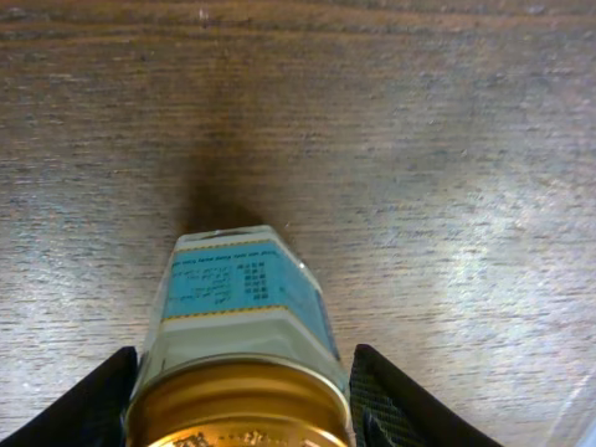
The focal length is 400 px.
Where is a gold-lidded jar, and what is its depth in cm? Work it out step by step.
Pixel: (236, 399)
Opposite edges: (133, 400), (345, 400)
Span in pixels = 345 - 133 = 212 px
Real span ~ 3.5 cm
Distance = focal length * real span / span in pixels = 400 * 3.5 / 212 = 6.6 cm
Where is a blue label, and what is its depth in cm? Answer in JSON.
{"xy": [243, 277], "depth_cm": 8.3}
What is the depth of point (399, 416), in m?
0.066
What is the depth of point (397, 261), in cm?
11.1
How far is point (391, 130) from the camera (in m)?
0.093
